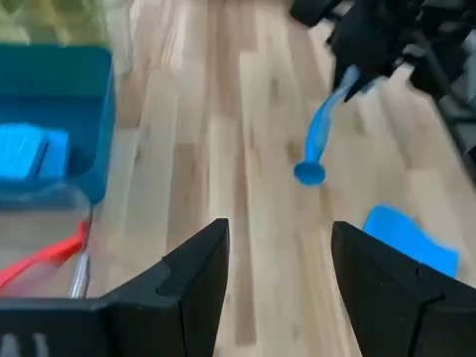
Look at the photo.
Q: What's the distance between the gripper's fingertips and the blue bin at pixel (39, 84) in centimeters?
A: I'd put it at 42.8 centimetres.
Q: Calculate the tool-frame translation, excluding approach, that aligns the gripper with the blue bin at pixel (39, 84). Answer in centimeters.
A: Move the gripper 28.5 centimetres to the left and 3.3 centimetres up.
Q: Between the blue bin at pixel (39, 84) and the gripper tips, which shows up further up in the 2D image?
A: In the 2D image, the blue bin at pixel (39, 84) appears further up.
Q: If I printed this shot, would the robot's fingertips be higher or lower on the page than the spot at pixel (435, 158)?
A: In the shot, the robot's fingertips appear lower than the spot at pixel (435, 158).
